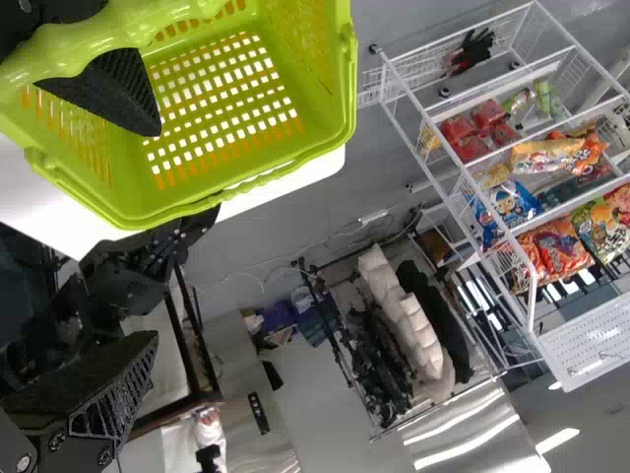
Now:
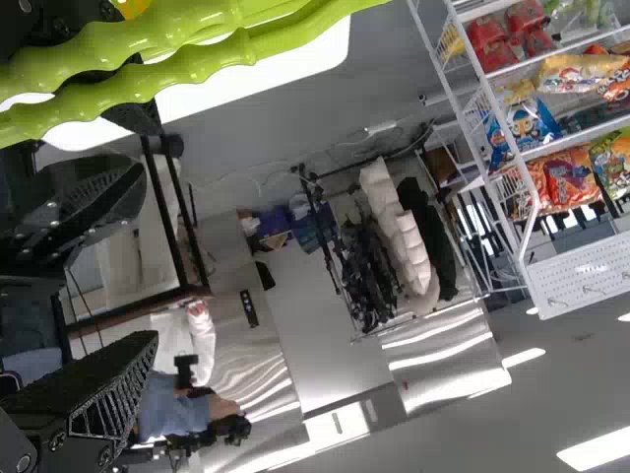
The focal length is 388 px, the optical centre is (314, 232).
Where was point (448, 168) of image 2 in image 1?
[442, 247]
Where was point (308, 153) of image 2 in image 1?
[307, 247]
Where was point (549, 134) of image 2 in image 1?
[532, 209]
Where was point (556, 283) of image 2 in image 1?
[571, 351]
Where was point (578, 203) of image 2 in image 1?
[573, 270]
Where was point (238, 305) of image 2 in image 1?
[247, 410]
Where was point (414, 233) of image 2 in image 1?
[420, 315]
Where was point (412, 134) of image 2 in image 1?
[404, 220]
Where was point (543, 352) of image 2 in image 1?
[577, 432]
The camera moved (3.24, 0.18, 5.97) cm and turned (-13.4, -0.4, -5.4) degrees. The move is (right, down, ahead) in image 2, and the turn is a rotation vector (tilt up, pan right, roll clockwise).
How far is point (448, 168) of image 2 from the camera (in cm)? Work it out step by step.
In image 1: (442, 247)
Lens distortion: small
With the camera's turn undone = (442, 247) rotated by (13.4, 0.4, 5.4) degrees = (449, 168)
Disparity in x = 449 - 448 = 1 px, too small to triangulate
Depth by eye ≈ 361.5 cm
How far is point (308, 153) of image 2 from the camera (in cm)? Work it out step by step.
In image 1: (307, 247)
Lens distortion: small
With the camera's turn undone = (307, 247) rotated by (13.4, 0.4, 5.4) degrees = (313, 155)
Disparity in x = 313 - 308 = 5 px, too small to triangulate
Depth by eye ≈ 314.5 cm
